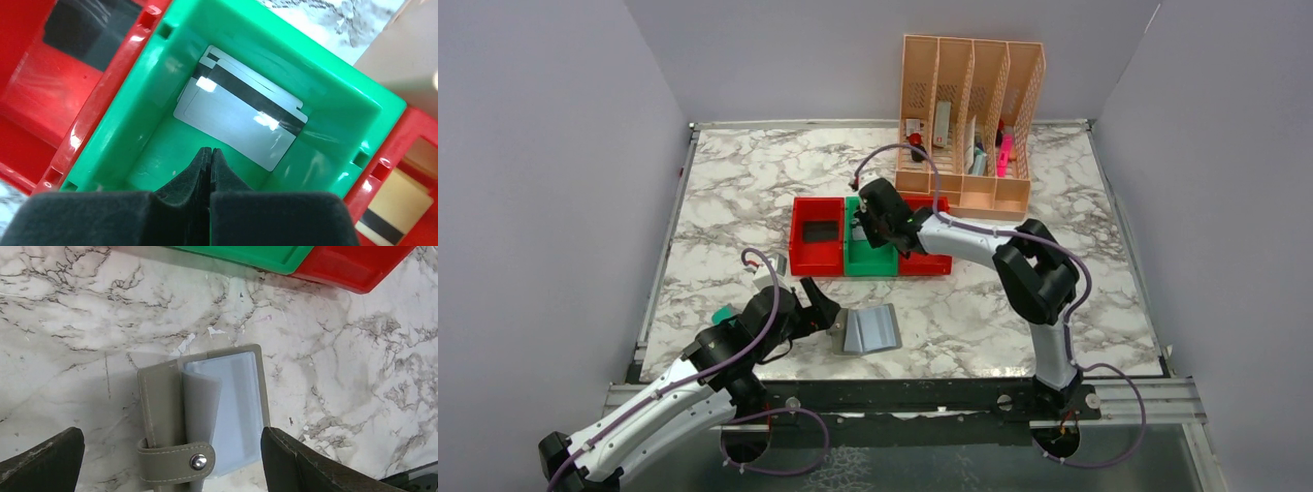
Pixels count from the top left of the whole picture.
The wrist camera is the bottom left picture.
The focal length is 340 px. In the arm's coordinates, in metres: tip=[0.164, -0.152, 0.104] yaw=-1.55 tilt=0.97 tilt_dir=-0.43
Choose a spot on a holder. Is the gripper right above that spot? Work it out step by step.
Holder: at (168, 404)
Going straight down, the gripper lands at: (102, 415)
Offset right in the picture ≈ 0.027 m
Offset up in the picture ≈ 0.010 m
Picture right, in the arm's axes = (cos(yaw), sin(yaw)) = (cos(-1.55), sin(-1.55)) = (0.021, -1.000)
Picture up, in the arm's axes = (-sin(yaw), cos(yaw)) = (1.000, 0.021)
Move = offset right · picture right + offset up · picture up = 0.027 · (0.021, -1.000) + 0.010 · (1.000, 0.021) = (0.011, -0.027) m
Target = tip + move = (0.164, -0.152) + (0.011, -0.027) = (0.175, -0.179) m
Length of the move = √(0.011² + (-0.027)²) = 0.029 m
Lined up (within 0.02 m)? 0.029 ≥ 0.02, so no
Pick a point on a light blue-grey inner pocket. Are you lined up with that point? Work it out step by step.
Light blue-grey inner pocket: at (237, 411)
Going straight down, the gripper lands at: (102, 415)
Offset right in the picture ≈ 0.110 m
Offset up in the picture ≈ 0.000 m
Picture right, in the arm's axes = (cos(yaw), sin(yaw)) = (cos(-1.55), sin(-1.55)) = (0.021, -1.000)
Picture up, in the arm's axes = (-sin(yaw), cos(yaw)) = (1.000, 0.021)
Move = offset right · picture right + offset up · picture up = 0.110 · (0.021, -1.000) + 0.000 · (1.000, 0.021) = (0.002, -0.110) m
Target = tip + move = (0.164, -0.152) + (0.002, -0.110) = (0.166, -0.262) m
Length of the move = √(0.002² + (-0.110)²) = 0.110 m
Lined up (within 0.02 m)? 0.110 ≥ 0.02, so no
